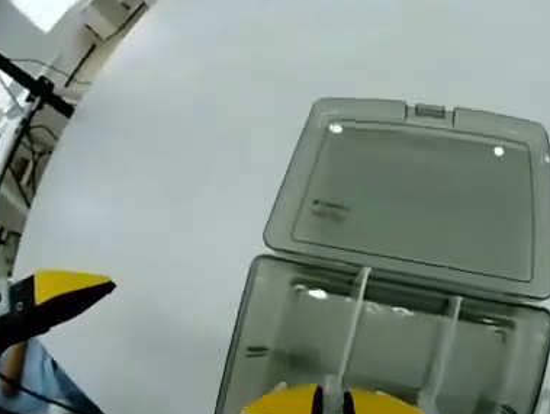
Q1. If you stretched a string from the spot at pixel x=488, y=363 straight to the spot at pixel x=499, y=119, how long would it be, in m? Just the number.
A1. 0.152

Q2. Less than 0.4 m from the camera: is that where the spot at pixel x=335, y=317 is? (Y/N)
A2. Y.

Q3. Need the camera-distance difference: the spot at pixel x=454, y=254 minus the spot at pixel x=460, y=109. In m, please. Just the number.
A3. -0.025

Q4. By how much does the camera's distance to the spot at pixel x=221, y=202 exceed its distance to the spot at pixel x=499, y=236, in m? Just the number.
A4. 0.120

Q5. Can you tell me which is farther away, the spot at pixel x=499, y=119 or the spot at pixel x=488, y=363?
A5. spot at pixel x=499, y=119

